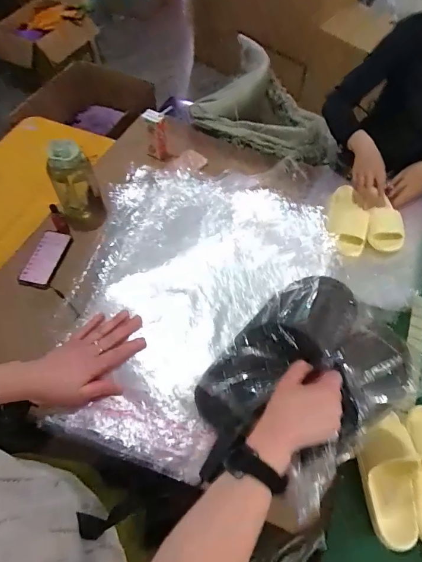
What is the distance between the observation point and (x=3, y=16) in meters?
2.04

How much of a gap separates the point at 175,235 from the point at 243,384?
29.0 cm

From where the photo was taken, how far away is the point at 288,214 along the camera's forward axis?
2.171 feet

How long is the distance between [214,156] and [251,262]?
0.68 m

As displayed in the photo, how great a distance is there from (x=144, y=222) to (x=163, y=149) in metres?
0.61

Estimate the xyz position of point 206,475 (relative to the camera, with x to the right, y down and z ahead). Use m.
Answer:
(-0.005, 0.239, 0.438)

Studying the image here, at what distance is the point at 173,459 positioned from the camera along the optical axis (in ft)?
1.62

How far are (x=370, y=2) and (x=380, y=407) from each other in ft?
8.74

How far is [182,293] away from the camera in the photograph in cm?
60.5

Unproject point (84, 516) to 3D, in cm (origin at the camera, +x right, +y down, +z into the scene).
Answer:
(-15.3, 28.5, 43.3)

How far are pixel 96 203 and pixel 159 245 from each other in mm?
461

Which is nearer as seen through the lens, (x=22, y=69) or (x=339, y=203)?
(x=339, y=203)

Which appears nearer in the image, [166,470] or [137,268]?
[166,470]

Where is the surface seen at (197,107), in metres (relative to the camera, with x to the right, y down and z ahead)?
(-0.044, -0.573, 1.229)

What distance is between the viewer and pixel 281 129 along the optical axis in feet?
4.00

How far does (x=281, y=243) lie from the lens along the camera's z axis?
65.1 cm

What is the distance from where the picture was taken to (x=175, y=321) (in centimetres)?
58.2

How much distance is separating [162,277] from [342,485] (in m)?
0.56

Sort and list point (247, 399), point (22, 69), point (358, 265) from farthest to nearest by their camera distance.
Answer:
point (22, 69), point (358, 265), point (247, 399)

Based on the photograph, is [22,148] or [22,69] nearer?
[22,148]

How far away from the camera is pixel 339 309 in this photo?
0.54 meters

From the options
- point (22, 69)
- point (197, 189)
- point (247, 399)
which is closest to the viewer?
point (247, 399)

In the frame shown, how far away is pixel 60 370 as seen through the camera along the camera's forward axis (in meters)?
0.52
